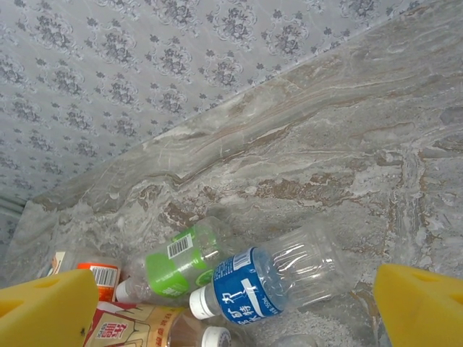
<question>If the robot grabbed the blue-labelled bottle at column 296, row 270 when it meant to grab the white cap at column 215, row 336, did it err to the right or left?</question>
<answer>right</answer>
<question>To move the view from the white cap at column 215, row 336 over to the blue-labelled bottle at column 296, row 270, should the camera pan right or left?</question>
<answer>right</answer>
